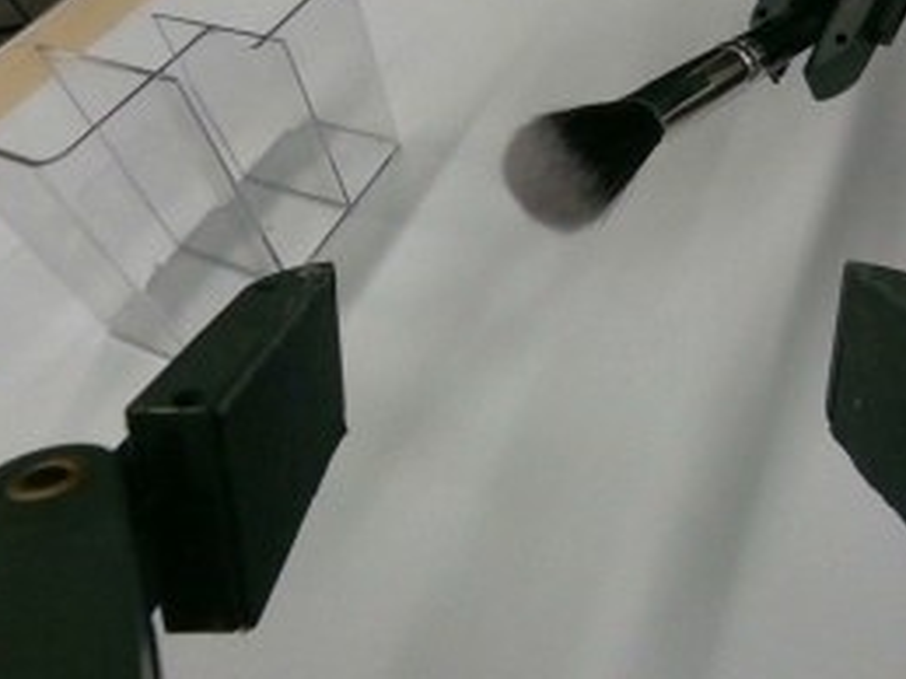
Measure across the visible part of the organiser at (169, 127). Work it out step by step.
True size ≈ 13.2 cm
Opposite edges: (30, 247), (354, 3)
Size in pixels = √((354 - 30)² + (247 - 3)²) = 406 px
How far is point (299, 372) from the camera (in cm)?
8.2
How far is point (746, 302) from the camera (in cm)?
26.0
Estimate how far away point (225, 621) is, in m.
0.070
